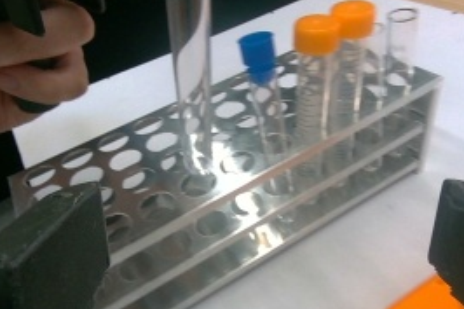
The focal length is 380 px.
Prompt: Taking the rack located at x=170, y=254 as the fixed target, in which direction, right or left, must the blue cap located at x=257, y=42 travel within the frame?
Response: left

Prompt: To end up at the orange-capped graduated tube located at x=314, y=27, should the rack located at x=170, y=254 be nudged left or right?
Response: right

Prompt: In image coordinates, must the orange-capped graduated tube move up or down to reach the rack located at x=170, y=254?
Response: down

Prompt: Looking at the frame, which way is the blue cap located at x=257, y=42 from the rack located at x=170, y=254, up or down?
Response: up

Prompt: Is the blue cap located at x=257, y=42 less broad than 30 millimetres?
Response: yes

